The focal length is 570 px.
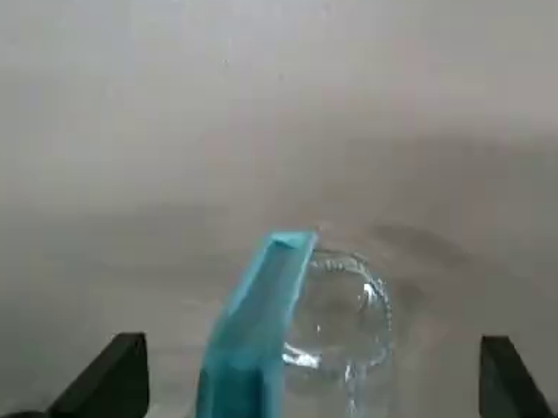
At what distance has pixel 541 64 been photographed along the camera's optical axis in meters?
0.24

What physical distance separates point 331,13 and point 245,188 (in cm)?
9.4

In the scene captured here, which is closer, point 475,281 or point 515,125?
point 515,125

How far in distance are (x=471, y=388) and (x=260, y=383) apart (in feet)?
0.61

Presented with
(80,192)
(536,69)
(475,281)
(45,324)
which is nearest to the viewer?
(536,69)

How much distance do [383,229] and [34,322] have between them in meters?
0.19

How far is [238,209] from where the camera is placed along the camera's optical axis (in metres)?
0.29

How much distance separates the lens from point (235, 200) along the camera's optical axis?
0.937 ft

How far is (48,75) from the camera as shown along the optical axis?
0.944 ft

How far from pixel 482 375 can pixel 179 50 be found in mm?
204

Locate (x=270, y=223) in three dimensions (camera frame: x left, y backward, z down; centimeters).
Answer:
(0.4, -28.5, 0.7)

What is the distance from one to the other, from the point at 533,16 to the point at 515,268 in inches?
4.72

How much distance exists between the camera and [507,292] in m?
0.27

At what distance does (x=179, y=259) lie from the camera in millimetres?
299

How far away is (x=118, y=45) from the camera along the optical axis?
0.28m

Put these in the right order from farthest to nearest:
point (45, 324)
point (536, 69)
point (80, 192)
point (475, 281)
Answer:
1. point (45, 324)
2. point (80, 192)
3. point (475, 281)
4. point (536, 69)

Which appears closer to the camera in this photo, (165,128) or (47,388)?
(165,128)

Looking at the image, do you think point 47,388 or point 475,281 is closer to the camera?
point 475,281

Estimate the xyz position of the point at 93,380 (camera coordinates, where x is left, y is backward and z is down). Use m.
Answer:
(0.037, -0.124, 0.035)

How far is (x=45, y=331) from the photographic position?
32.4cm

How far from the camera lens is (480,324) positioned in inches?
10.93

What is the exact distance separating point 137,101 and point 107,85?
17 mm

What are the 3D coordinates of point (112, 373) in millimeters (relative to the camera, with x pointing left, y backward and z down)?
(35, -129, 35)
